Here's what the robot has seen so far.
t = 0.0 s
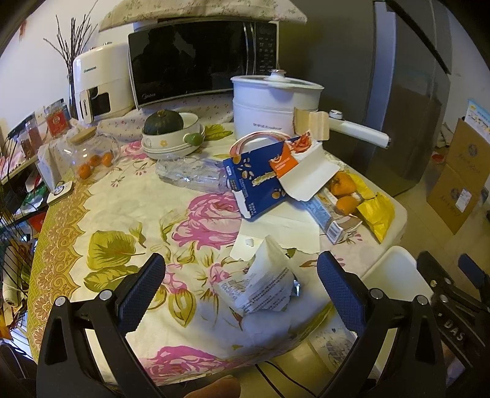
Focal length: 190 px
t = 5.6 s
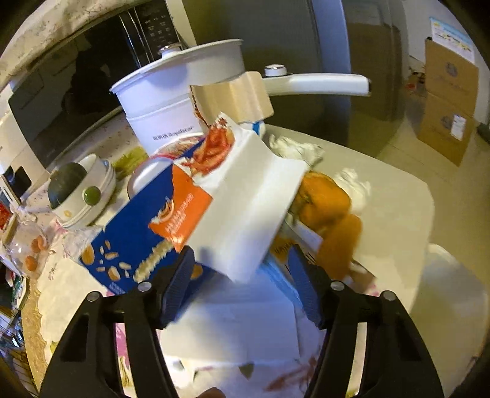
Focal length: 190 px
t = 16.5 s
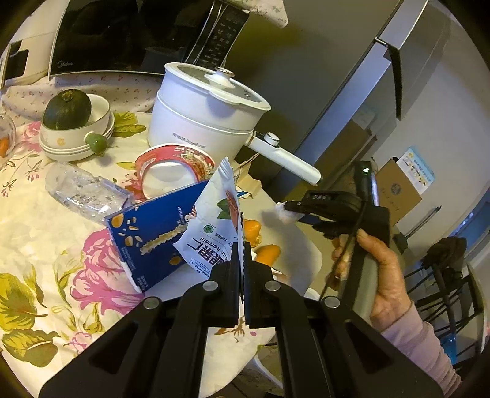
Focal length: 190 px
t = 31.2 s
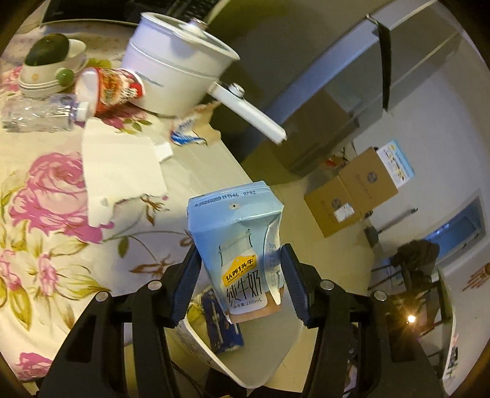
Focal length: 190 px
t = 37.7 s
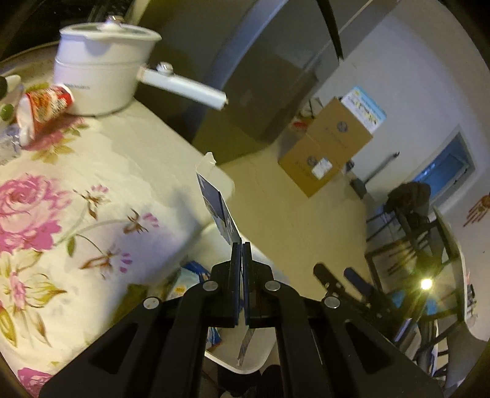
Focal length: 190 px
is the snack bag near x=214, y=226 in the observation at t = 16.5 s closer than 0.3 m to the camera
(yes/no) yes
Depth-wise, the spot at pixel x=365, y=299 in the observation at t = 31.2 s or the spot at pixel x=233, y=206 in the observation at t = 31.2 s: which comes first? the spot at pixel x=365, y=299 in the observation at t = 31.2 s
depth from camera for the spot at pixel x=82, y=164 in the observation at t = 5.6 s 0.287 m
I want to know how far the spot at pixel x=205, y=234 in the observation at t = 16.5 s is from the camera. 0.144 m
